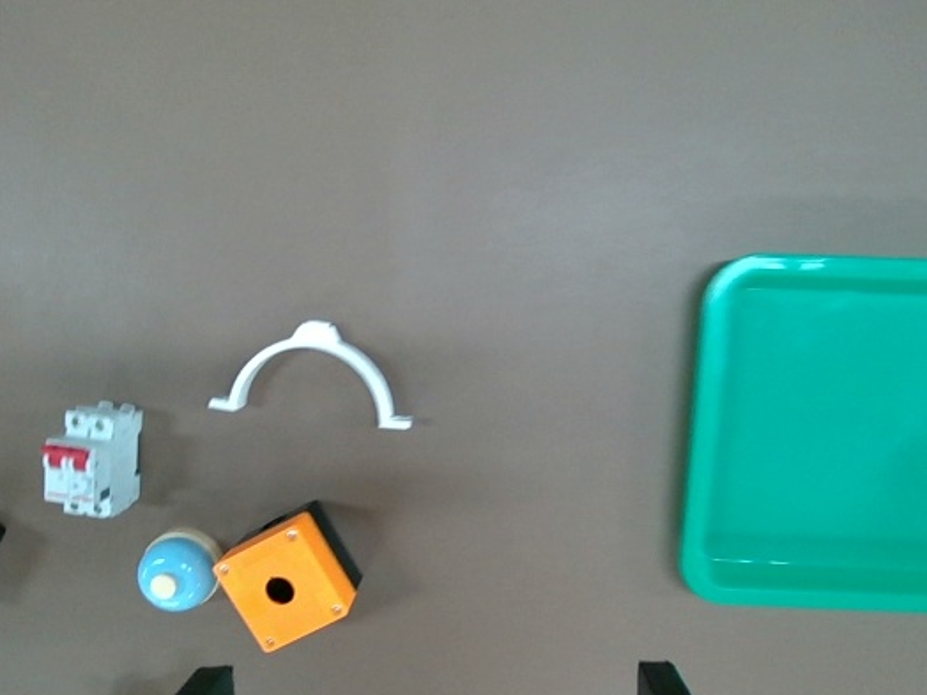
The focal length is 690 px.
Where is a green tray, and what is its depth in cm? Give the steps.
Position in the image: (869, 434)
Opposite edges: (861, 609), (873, 259)
Size in the image = √((873 − 861)² + (609 − 259)²) = 350 px
Actual size ≈ 26.2 cm
Distance = focal length × actual size / size in the image = 690 × 26.2 / 350 = 51.7 cm
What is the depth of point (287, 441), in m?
0.537
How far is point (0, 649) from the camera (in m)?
0.583
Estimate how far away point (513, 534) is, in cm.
54.8
